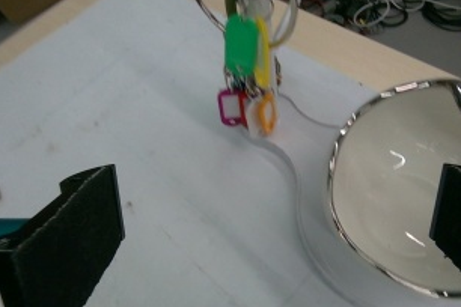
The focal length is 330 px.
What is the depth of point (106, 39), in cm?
43.3
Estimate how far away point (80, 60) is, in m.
0.421
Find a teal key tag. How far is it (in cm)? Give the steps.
Pixel: (241, 32)
Opposite edges: (241, 18), (241, 75)
Apparent size = 75 − 18 = 57 px
Actual size ≈ 4.0 cm
Depth = focal length × actual size ÷ apparent size = 330 × 4.0 ÷ 57 = 23.2 cm
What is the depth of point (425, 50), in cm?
115.1
